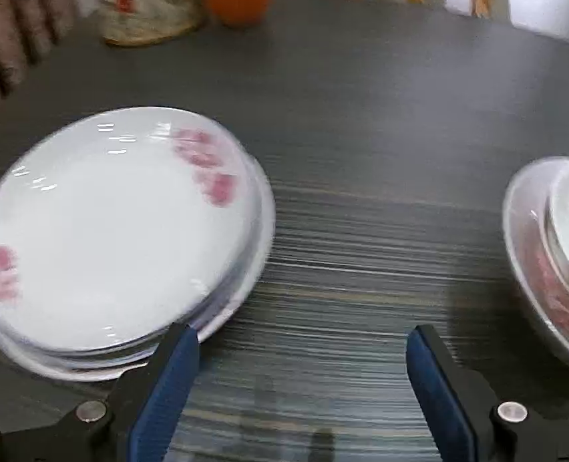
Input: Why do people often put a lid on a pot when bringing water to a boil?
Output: A lid keeps the heat in, so the water boils sooner and uses less energy.
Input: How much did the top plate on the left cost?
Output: Can't tell its price from the photo.
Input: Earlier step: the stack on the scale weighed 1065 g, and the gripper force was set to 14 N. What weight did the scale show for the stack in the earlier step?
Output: The scale showed 1065 g.
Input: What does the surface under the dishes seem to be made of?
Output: It seems to be made of wood or a wood-look laminate with a streaky grain.
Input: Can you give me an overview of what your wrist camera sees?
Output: I see a dark, streaky tabletop with a stack of white plates on the left, the top one decorated with pink flowers. On the right edge there are some nested bowls, partly out of view. My two gripper fingers show at the bottom, and a few blurry objects, including something orange, sit at the far edge.
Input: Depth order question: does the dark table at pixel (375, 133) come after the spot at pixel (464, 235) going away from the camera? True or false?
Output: True
